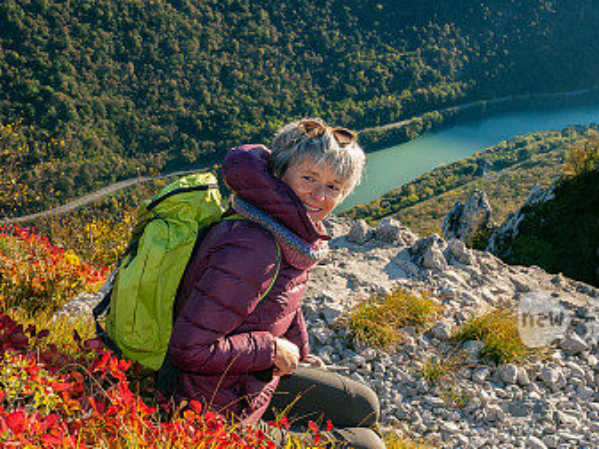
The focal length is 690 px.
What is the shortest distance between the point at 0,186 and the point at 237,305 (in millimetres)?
10310

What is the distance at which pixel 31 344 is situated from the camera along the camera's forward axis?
3.25 metres

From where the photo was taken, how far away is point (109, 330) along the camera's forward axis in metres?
3.43

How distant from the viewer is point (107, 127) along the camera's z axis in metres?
58.8

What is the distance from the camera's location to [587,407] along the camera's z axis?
6.06 m

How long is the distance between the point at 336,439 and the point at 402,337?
7.73 ft

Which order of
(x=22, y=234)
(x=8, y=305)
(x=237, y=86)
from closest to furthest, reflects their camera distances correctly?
1. (x=8, y=305)
2. (x=22, y=234)
3. (x=237, y=86)

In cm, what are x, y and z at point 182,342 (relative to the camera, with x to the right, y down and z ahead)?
(-54, 55, 309)

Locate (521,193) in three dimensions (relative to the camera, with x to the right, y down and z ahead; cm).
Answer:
(1825, -226, 6218)

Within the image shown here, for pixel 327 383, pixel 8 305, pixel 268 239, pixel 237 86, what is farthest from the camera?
pixel 237 86

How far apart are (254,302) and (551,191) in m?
21.7

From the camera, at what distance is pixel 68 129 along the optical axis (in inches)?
2119

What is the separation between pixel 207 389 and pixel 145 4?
229 ft

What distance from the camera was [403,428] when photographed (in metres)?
5.19

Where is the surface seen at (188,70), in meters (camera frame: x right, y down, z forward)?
(-10.99, -14.56, 67.49)

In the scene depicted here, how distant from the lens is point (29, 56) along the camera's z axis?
5498 centimetres

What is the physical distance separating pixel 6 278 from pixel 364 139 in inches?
2936

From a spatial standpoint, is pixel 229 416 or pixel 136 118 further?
pixel 136 118

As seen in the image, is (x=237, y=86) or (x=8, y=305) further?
(x=237, y=86)

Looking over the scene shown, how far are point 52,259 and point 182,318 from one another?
4019mm

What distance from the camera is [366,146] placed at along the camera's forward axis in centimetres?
7796

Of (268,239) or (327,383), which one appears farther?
(327,383)

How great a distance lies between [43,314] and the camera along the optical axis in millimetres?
5372
